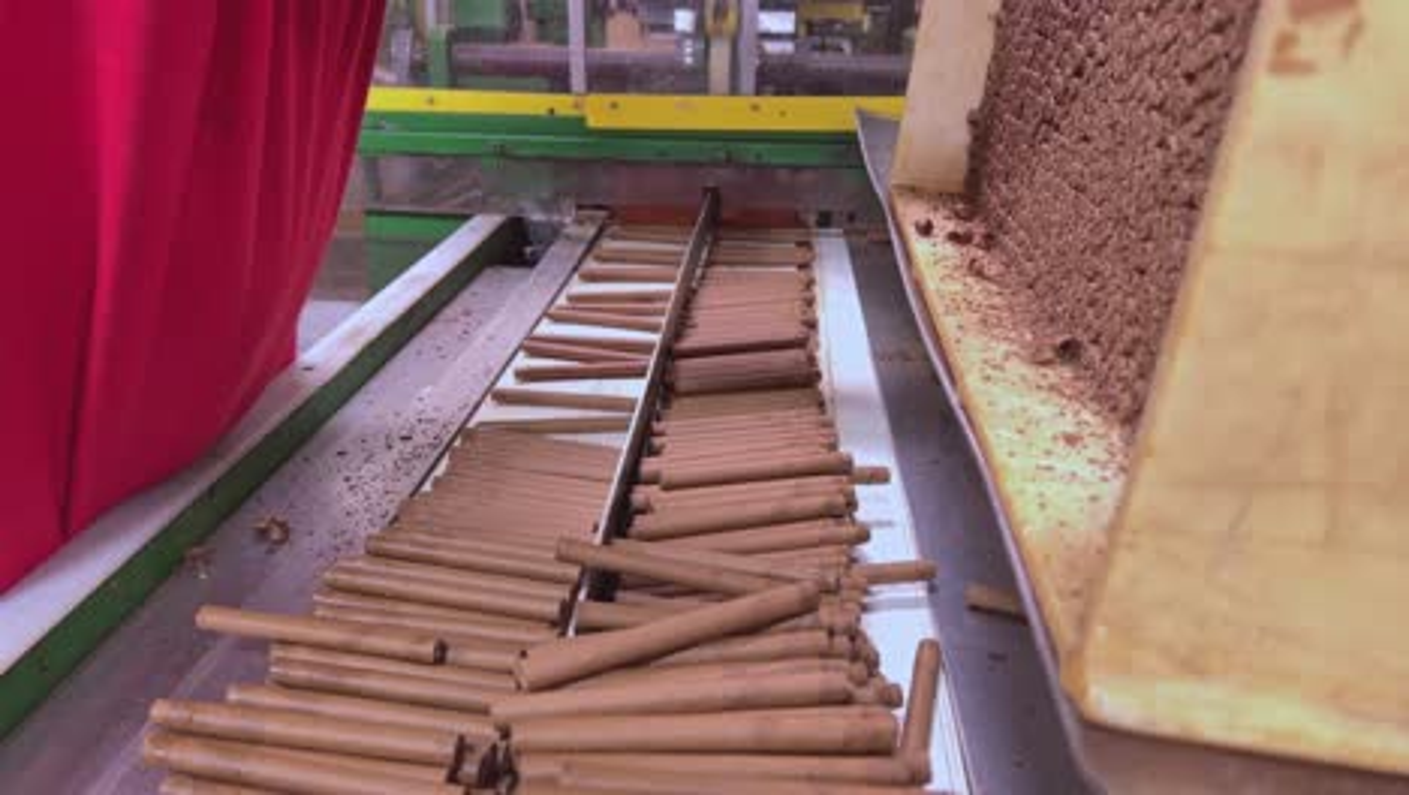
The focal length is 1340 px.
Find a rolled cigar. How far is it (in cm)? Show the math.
Location: (712, 733)
Edge pixels: (513, 736), (892, 733)
Size in pixels = √((892 − 513)² + (736 − 733)²) = 379 px
True size ≈ 12.1 cm
Distance from the camera = focal length × true size / size in pixels = 1340 × 12.1 / 379 = 42.8 cm
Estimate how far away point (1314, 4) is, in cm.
31.3
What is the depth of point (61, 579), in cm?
49.2
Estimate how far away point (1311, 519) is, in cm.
33.1
